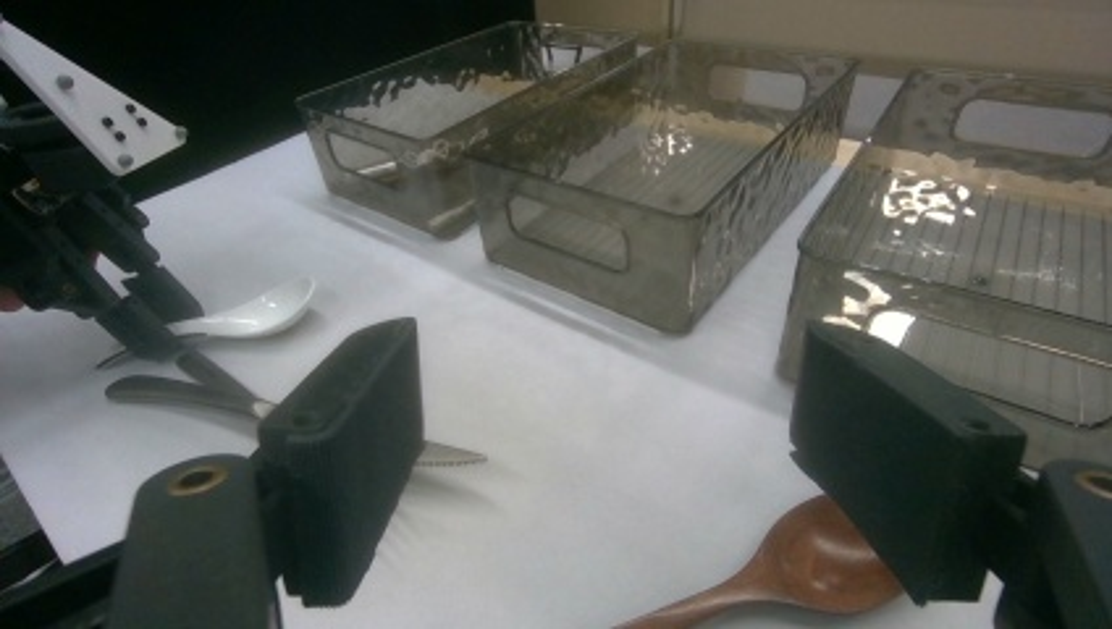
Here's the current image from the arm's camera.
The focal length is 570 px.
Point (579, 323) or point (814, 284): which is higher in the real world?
point (814, 284)
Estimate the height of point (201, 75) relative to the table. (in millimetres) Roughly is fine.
62
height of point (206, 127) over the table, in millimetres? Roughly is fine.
18
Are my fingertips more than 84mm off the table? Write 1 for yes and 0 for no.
1
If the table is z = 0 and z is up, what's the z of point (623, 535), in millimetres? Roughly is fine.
0
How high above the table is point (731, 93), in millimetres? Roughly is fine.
39
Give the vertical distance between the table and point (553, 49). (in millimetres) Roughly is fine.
50
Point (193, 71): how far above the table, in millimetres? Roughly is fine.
68
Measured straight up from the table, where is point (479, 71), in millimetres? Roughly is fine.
40
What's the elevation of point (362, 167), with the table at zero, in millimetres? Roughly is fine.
39
